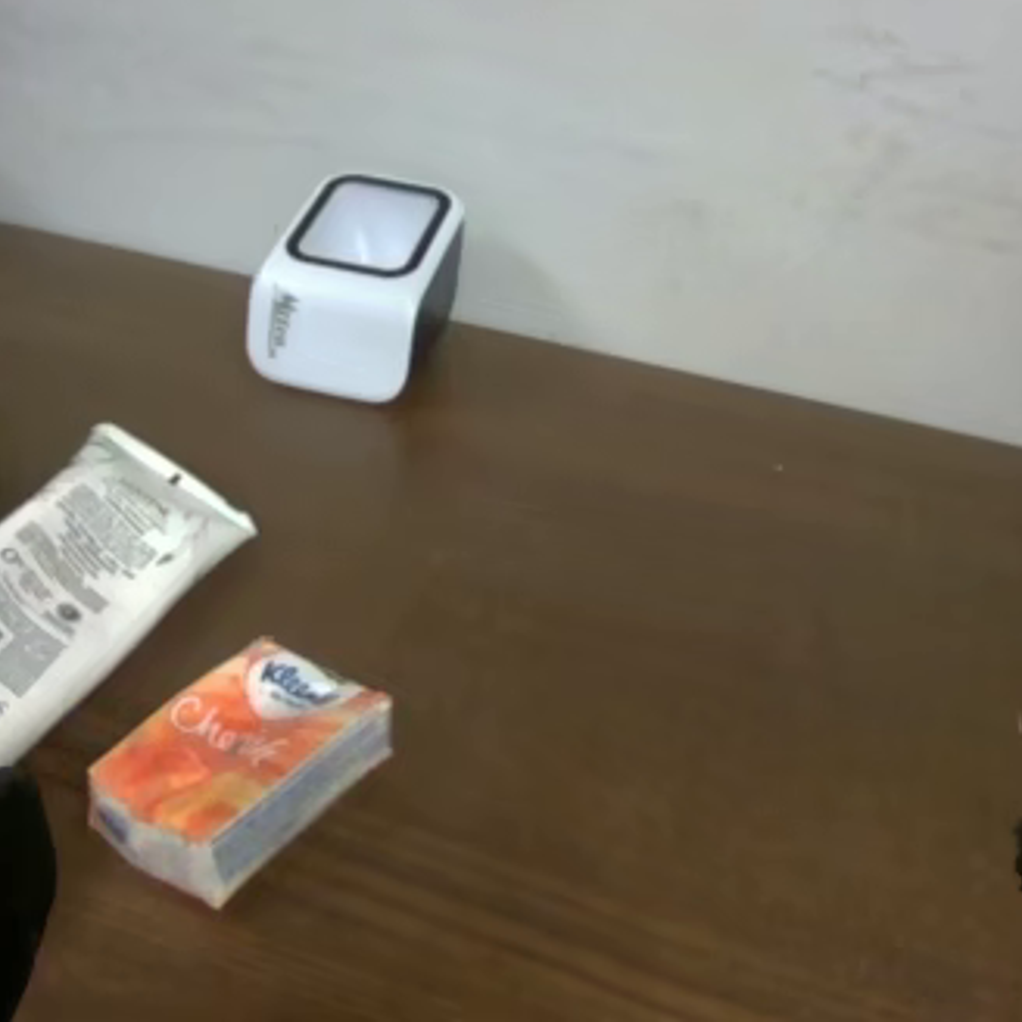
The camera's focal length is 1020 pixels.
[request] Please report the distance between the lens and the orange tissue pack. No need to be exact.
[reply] ~29 centimetres.
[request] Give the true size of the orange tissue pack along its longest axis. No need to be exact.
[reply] ~8 centimetres.
